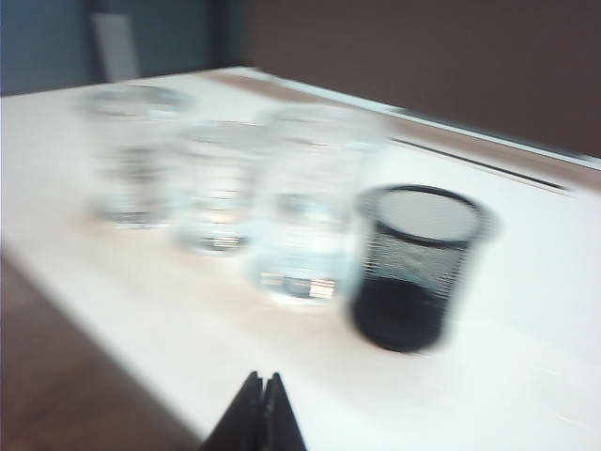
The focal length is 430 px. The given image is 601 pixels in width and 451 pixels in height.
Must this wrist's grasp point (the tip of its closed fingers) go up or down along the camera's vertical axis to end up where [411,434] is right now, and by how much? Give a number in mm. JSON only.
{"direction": "down", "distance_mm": 88}

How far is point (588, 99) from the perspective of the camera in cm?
64.8

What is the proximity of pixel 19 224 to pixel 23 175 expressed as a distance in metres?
0.122

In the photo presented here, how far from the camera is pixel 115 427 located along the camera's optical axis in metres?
0.247

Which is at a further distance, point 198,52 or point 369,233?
point 198,52

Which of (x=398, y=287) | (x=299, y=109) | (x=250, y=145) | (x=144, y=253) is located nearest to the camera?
(x=398, y=287)

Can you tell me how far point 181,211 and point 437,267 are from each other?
11.46 inches

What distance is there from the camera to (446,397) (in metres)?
0.280

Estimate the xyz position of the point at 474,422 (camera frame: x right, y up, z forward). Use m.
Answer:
(0.104, -0.123, 0.266)

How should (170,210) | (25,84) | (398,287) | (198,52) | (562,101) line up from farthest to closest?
(198,52) → (25,84) → (562,101) → (170,210) → (398,287)

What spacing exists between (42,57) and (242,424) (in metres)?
3.079

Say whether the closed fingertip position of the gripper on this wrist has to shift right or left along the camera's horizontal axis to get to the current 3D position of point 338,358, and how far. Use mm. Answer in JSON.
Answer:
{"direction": "right", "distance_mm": 32}

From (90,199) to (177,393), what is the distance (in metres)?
0.291

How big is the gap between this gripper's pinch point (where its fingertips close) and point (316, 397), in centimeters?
19.2

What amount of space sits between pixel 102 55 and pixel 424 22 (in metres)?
2.632

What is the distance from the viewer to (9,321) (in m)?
0.312

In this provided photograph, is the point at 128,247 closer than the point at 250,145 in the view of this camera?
No

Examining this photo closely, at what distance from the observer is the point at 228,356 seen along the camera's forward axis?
297 mm

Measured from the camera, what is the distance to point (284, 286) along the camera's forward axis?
346 millimetres

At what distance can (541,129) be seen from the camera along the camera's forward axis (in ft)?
2.318

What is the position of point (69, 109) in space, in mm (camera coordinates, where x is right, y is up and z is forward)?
(-411, 199, 744)

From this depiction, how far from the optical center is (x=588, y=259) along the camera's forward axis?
44.3 cm

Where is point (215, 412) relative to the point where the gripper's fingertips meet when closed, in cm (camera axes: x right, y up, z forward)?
(-4.6, -7.6, 16.4)

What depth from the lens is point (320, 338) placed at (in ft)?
1.040

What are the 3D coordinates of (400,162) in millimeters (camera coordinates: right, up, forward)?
(144, 94, 649)

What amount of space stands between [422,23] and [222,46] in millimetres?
3041

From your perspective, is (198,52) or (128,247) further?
(198,52)
